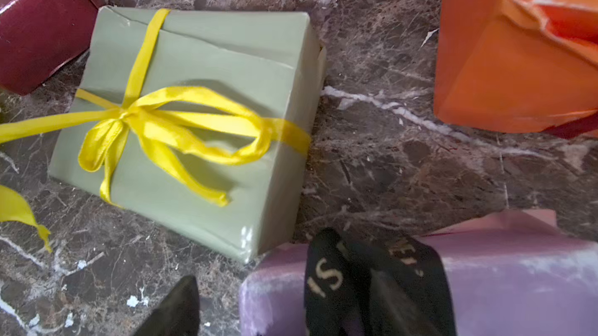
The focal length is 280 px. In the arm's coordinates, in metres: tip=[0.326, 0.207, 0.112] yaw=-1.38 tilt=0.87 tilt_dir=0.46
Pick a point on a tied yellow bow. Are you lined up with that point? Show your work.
Tied yellow bow: at (161, 127)
Spot straight below the gripper: (298, 281)
Gap right in the image ~ -0.073 m
Gap up in the image ~ 0.067 m
Image right, in the arm's axes = (cos(yaw), sin(yaw)) = (cos(-1.38), sin(-1.38)) = (0.190, -0.982)
Image up, in the arm's axes = (-sin(yaw), cos(yaw)) = (0.982, 0.190)
Move = gap right * image right + gap up * image up = -0.073 * (0.190, -0.982) + 0.067 * (0.982, 0.190) = (0.052, 0.084) m
Goal = tip + move = (0.326, 0.207) + (0.052, 0.084) = (0.378, 0.291) m
Distance to move = sqrt(0.052**2 + 0.084**2) = 0.099 m
Lined up (within 0.02 m)? 0.099 >= 0.02, so no
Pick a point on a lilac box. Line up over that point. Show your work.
Lilac box: at (543, 322)
Spot straight below the gripper: (298, 281)
Gap right in the image ~ 0.080 m
Gap up in the image ~ -0.008 m
Image right, in the arm's axes = (cos(yaw), sin(yaw)) = (cos(-1.38), sin(-1.38)) = (0.190, -0.982)
Image up, in the arm's axes = (-sin(yaw), cos(yaw)) = (0.982, 0.190)
Move = gap right * image right + gap up * image up = 0.080 * (0.190, -0.982) + (-0.008) * (0.982, 0.190) = (0.007, -0.080) m
Goal = tip + move = (0.326, 0.207) + (0.007, -0.080) = (0.333, 0.127) m
Distance to move = sqrt(0.007**2 + (-0.080)**2) = 0.080 m
Already lined up (within 0.02 m)? 0.080 >= 0.02, so no
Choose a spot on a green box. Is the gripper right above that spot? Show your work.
Green box: at (253, 55)
Spot straight below the gripper: (298, 281)
Gap right in the image ~ -0.029 m
Gap up in the image ~ 0.110 m
Image right, in the arm's axes = (cos(yaw), sin(yaw)) = (cos(-1.38), sin(-1.38)) = (0.190, -0.982)
Image up, in the arm's axes = (-sin(yaw), cos(yaw)) = (0.982, 0.190)
Move = gap right * image right + gap up * image up = -0.029 * (0.190, -0.982) + 0.110 * (0.982, 0.190) = (0.103, 0.049) m
Goal = tip + move = (0.326, 0.207) + (0.103, 0.049) = (0.429, 0.256) m
Distance to move = sqrt(0.103**2 + 0.049**2) = 0.114 m
Lined up (within 0.02 m)? 0.114 >= 0.02, so no
